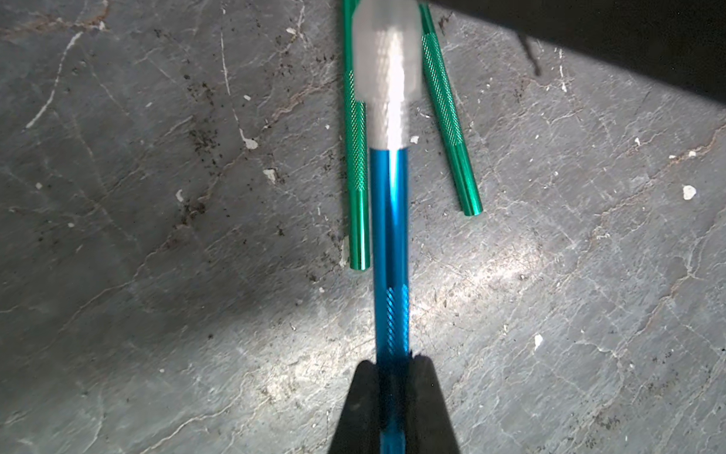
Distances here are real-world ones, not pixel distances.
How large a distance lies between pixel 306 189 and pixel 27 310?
0.093 meters

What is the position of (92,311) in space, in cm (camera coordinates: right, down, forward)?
(-8.7, 2.4, 14.2)

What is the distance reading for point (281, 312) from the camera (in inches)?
5.98

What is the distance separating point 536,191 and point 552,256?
0.090ft

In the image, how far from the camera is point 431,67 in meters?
0.140

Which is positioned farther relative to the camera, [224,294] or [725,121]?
[725,121]

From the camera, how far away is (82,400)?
5.76 inches

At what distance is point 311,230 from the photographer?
5.85 inches

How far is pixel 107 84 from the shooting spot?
13.1 centimetres

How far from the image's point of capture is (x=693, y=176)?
17.3 centimetres

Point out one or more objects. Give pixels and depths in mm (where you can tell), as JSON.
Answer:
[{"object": "blue carving knife", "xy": [390, 227], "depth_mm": 80}, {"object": "translucent protective cap", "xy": [384, 37]}]

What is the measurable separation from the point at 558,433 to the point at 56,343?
194 millimetres

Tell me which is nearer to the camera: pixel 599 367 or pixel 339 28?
pixel 339 28

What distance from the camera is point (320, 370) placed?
0.158 meters

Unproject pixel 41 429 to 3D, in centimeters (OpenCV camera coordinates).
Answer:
(-10.2, 5.9, 14.6)

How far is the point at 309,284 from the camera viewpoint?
152 mm
